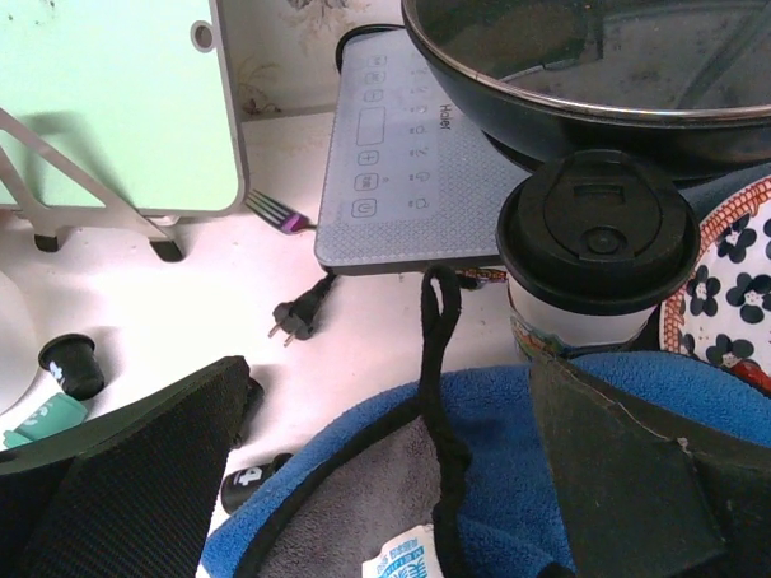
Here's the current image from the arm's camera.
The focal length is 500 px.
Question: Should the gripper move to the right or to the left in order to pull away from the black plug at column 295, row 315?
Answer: Right.

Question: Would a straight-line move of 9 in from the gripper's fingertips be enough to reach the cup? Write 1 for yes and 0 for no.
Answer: 1

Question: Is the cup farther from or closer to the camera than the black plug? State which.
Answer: Closer.

